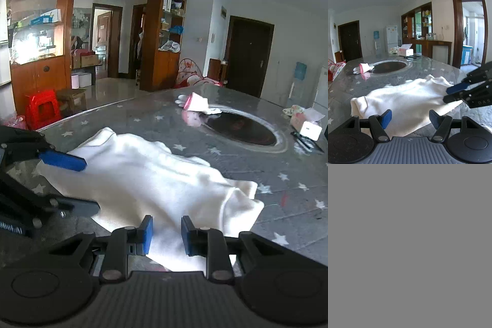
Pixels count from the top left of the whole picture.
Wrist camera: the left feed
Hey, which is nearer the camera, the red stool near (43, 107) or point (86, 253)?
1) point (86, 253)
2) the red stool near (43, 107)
1
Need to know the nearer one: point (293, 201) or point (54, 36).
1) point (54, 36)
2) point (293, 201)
2
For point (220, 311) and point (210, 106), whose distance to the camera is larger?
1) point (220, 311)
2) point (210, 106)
2
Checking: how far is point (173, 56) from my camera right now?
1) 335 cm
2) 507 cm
1
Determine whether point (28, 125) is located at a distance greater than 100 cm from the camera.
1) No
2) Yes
2
